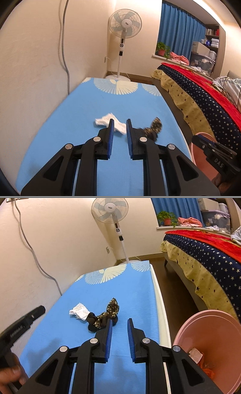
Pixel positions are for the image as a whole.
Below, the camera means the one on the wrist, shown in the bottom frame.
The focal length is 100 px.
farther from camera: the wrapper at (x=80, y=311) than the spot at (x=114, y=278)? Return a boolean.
false
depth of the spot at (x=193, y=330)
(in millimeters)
Estimated at 201 mm.
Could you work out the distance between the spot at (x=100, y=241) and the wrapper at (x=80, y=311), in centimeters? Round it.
They're about 104 cm apart.
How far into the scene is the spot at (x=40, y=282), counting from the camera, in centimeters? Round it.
Its depth is about 35 cm.
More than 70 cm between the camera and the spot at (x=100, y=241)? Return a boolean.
true
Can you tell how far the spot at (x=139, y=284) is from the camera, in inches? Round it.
Somewhere near 14 in.
